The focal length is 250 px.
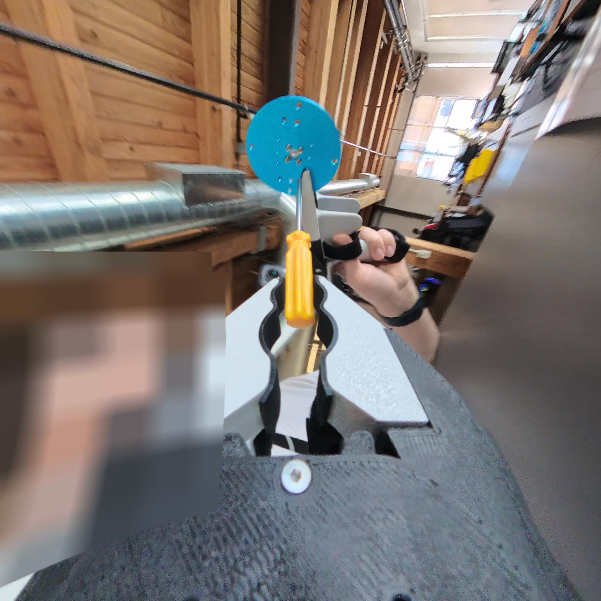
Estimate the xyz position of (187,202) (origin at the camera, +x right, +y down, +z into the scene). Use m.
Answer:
(-0.781, -0.677, 1.744)

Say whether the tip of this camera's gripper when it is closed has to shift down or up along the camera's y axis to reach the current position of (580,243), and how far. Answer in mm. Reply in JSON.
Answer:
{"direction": "up", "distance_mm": 20}

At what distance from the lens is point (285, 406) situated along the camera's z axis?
0.346 m

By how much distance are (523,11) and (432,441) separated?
27.300 feet

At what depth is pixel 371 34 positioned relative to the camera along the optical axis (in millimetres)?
4918

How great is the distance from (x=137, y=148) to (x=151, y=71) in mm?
570

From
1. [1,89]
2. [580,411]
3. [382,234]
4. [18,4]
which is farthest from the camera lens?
[1,89]

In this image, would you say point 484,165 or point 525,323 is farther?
point 484,165

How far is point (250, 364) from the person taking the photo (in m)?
0.080

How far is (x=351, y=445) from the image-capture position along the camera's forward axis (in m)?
0.058

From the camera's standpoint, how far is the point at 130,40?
176.0cm

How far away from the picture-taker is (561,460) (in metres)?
0.110

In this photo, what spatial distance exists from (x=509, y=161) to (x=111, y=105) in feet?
10.140

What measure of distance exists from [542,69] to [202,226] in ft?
14.297

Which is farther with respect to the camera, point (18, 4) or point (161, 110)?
point (161, 110)

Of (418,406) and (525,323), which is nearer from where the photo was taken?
(418,406)

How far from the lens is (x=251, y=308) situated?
0.106 meters

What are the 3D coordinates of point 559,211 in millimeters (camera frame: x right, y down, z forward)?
(186, -64, 181)

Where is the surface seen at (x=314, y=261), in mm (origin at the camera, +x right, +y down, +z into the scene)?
(16, -42, 275)

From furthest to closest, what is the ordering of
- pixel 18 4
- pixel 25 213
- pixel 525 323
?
pixel 18 4 > pixel 25 213 > pixel 525 323

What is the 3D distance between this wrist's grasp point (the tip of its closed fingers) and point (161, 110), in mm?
2731

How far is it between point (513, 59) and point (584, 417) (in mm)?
5093

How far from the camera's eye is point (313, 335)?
12.841 ft

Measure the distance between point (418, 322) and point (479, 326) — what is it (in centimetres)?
9.4

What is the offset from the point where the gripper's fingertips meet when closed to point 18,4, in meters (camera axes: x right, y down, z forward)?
(-1.377, -1.433, 1.079)

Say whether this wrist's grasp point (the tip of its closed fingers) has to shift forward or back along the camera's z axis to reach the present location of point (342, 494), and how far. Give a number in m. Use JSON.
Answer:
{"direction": "back", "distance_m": 0.106}

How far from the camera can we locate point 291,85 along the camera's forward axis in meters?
2.908
